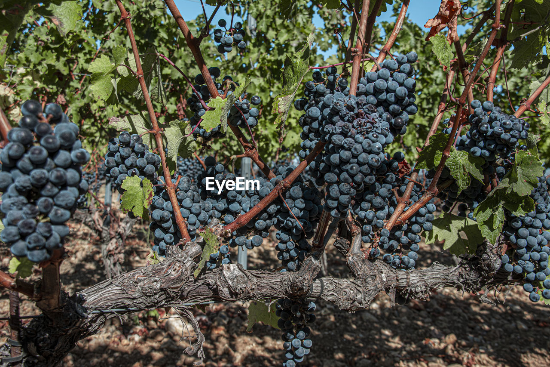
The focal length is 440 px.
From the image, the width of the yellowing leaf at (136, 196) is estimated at 0.05m.
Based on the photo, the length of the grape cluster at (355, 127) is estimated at 0.17m.
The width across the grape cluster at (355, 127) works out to 0.10m.
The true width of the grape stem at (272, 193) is 0.01m.
